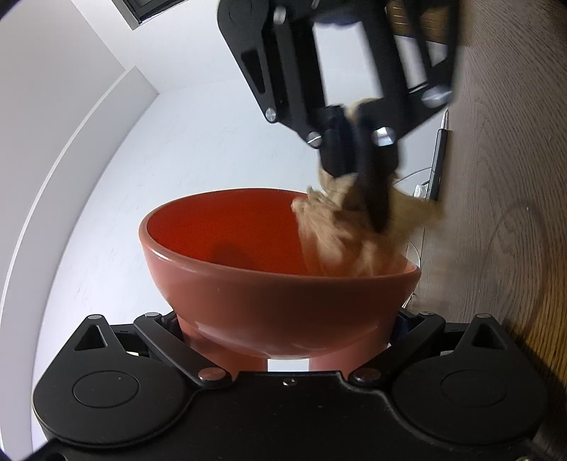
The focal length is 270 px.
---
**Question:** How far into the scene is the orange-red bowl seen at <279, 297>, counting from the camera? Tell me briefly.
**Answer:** Approximately 0.069 meters.

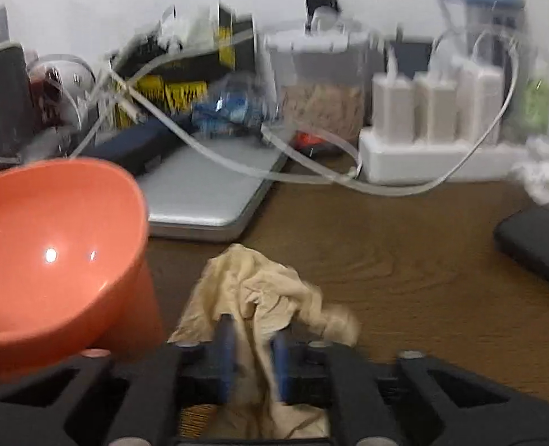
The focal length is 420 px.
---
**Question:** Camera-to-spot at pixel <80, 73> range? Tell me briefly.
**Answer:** 0.614 meters.

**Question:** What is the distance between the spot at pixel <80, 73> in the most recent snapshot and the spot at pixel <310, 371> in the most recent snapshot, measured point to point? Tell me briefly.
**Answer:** approx 0.679 meters

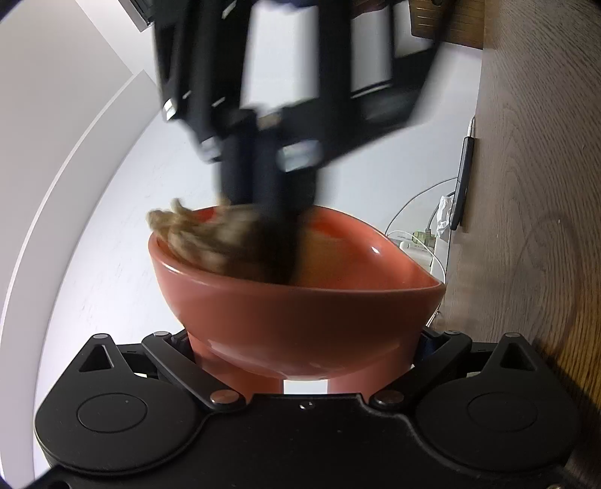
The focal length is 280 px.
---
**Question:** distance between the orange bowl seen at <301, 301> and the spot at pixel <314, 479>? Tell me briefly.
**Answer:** Around 0.043 meters.

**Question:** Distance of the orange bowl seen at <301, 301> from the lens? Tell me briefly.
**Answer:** About 0.070 meters from the camera.

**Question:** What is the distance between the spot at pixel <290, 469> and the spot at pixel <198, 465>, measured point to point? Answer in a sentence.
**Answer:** They're about 0.018 meters apart.

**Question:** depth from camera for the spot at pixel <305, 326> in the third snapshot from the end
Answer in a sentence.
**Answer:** It's roughly 0.073 meters from the lens.

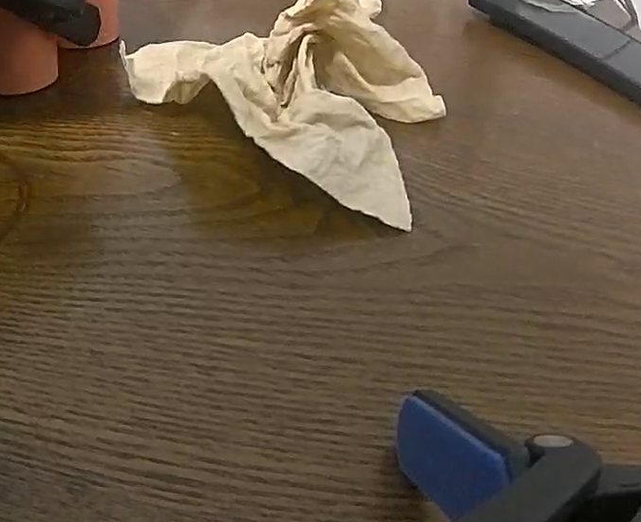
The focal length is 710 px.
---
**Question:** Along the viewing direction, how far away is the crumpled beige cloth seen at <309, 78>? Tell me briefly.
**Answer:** Looks like 0.244 meters.

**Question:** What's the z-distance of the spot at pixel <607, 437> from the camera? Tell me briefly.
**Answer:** Approximately 0.157 meters.

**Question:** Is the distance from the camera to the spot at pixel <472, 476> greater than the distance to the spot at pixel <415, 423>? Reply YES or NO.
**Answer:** NO

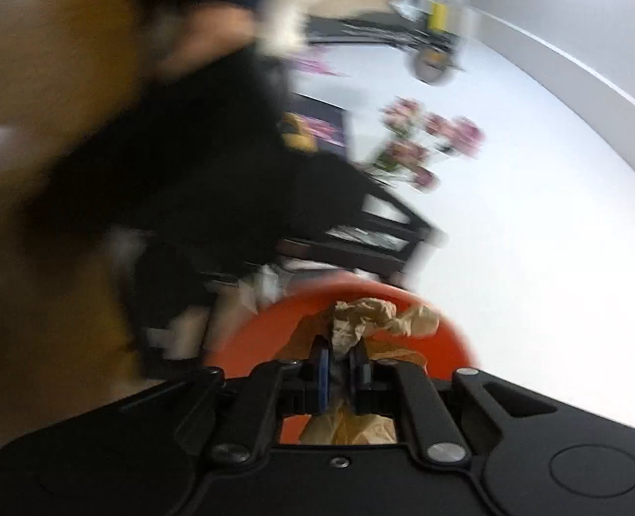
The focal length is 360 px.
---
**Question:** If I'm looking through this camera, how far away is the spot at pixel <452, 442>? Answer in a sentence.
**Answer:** I'd say 0.059 meters.

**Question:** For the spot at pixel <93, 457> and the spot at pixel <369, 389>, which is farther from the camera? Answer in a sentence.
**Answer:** The spot at pixel <369, 389> is deeper.

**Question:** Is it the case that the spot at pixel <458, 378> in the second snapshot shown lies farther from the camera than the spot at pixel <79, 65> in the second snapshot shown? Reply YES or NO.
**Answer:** NO

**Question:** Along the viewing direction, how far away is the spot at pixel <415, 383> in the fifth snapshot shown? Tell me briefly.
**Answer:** Approximately 0.088 meters.

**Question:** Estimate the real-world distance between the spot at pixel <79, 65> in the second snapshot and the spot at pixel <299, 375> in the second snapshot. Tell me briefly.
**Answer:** About 0.698 meters, straight-line.

